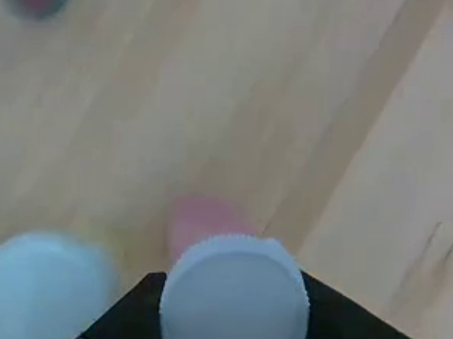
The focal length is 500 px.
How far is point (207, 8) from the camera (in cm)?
14.9
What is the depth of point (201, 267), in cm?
8.2
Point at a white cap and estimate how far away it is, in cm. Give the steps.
Position in the image: (234, 310)
Edge pixels: (159, 312), (308, 312)
Span in the image = 308 - 159 = 149 px
Real span: about 2.5 cm
Depth = focal length * real span / span in the image = 500 * 2.5 / 149 = 8.4 cm
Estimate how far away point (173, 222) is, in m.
0.140
